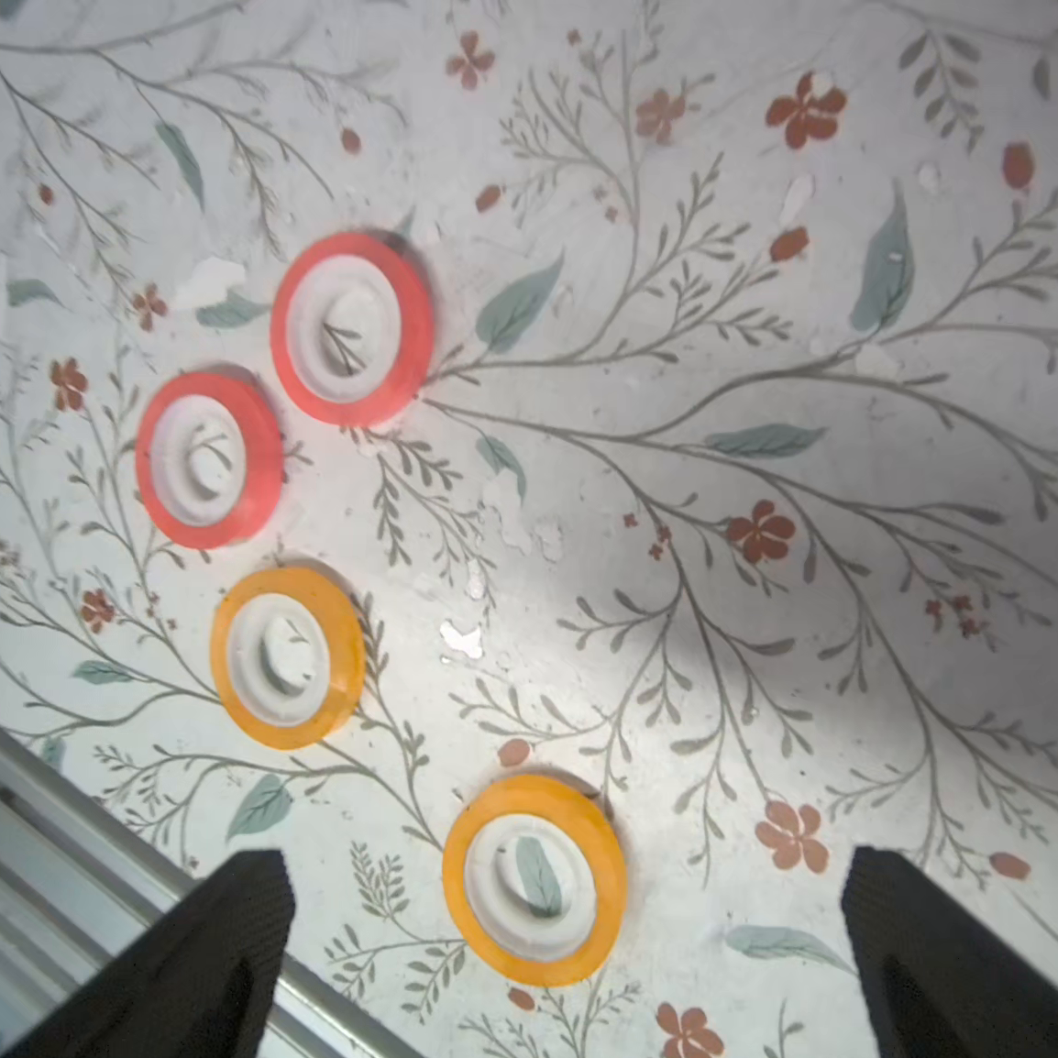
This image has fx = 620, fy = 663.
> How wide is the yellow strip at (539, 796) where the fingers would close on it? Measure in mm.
55
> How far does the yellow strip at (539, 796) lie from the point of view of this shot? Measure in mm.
178
